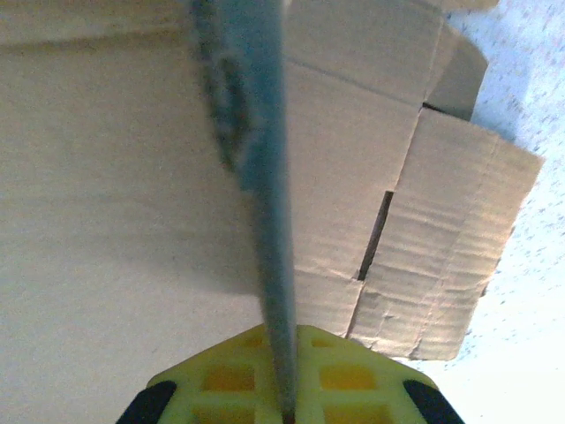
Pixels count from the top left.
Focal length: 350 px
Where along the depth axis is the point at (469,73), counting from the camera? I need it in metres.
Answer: Approximately 0.214 m.
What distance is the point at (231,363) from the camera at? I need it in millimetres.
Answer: I'd estimate 72 mm.
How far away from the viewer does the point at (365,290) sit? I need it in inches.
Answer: It's about 8.8 in away.
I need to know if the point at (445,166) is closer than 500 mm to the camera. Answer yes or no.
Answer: yes
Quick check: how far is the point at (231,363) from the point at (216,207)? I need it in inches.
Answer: About 5.1 in apart.
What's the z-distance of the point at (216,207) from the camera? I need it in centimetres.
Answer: Roughly 19.3 cm.
